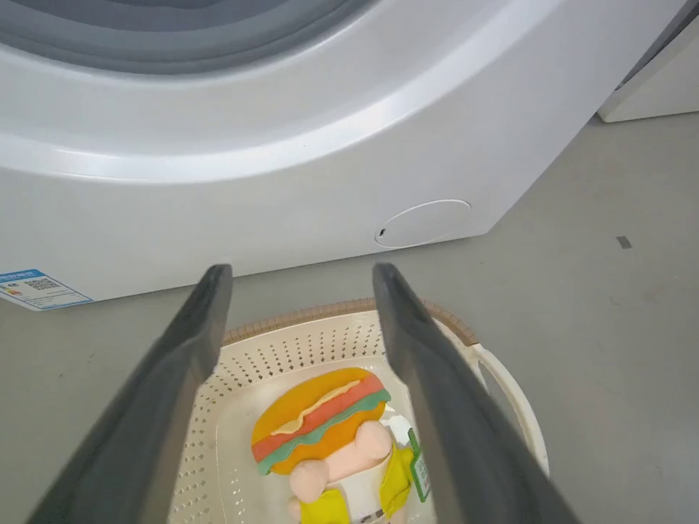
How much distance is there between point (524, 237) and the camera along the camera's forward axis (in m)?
0.552

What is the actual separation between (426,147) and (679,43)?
1.624 ft

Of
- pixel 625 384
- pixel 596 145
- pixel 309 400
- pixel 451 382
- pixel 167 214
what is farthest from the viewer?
pixel 596 145

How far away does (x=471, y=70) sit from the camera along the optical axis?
23.9 cm

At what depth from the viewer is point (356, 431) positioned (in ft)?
1.124

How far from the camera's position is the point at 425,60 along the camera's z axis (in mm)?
245

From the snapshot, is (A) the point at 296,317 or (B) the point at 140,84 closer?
(B) the point at 140,84

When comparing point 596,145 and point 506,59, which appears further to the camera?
point 596,145

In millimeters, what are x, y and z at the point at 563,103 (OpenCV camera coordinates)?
(168, -125, 291)

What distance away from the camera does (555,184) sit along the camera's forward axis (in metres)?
0.598

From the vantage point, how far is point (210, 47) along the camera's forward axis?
19.7cm

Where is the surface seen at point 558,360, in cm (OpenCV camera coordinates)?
(26.3, 12.5, 47.7)

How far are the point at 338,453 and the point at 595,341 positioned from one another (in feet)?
1.221

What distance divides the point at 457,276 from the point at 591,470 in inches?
10.39

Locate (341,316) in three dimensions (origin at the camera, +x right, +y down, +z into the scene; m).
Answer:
(-0.008, 0.049, 0.324)

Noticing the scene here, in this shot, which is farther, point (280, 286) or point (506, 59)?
point (280, 286)

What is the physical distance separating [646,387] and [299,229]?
0.472m

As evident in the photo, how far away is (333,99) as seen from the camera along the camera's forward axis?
256 mm

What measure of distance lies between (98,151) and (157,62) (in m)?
0.090

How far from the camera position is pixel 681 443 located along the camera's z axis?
44.3 centimetres

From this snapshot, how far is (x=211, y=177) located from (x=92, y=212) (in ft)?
0.346

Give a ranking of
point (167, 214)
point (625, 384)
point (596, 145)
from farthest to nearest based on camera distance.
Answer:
point (596, 145) > point (625, 384) > point (167, 214)

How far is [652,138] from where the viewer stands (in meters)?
0.653
